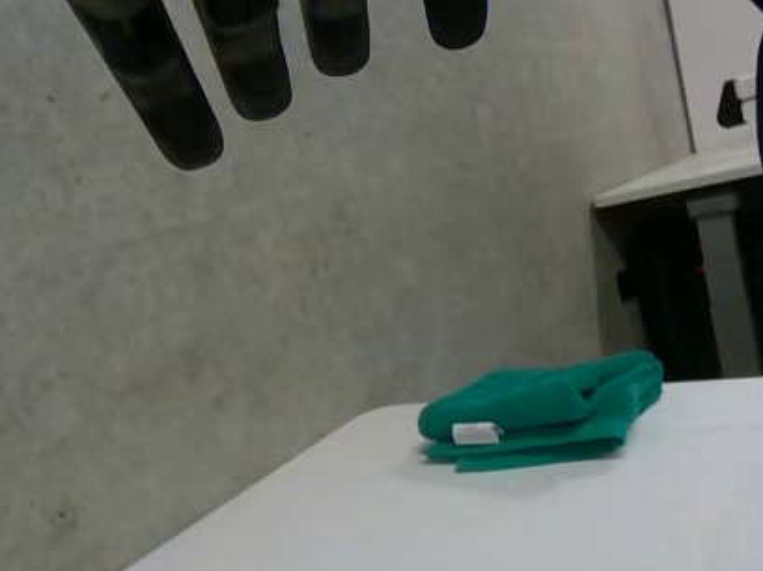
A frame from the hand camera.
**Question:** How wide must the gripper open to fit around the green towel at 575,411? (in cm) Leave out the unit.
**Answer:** 8.9

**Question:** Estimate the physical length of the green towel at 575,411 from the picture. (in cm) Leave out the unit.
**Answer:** 24.4

